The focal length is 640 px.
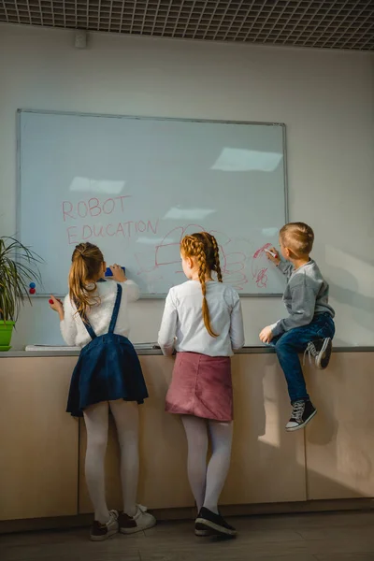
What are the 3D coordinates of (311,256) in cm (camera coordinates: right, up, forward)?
(74, 14, 376)

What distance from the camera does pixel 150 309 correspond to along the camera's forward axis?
3529 mm

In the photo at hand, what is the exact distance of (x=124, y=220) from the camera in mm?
3529

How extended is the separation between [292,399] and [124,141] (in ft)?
5.69

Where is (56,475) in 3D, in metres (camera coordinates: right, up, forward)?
(-0.53, -0.79, 2.60)

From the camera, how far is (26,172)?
3.45 m

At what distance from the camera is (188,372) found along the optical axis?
256 centimetres

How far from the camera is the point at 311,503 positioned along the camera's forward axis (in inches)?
113

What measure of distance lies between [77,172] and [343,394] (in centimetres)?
183

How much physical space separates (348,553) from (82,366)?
120cm

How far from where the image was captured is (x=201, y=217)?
3.63 meters

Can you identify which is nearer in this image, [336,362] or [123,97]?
[336,362]

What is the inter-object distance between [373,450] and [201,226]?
150cm

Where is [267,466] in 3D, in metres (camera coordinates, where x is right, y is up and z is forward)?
(0.35, -0.81, 2.80)

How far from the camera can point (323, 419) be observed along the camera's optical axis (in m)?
2.88

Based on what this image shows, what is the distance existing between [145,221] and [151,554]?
6.04 ft

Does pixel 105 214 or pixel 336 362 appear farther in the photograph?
pixel 105 214

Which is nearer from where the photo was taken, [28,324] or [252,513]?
[252,513]

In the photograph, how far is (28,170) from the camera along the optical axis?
345cm

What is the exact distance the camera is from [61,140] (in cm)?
351

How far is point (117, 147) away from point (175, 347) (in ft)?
4.58
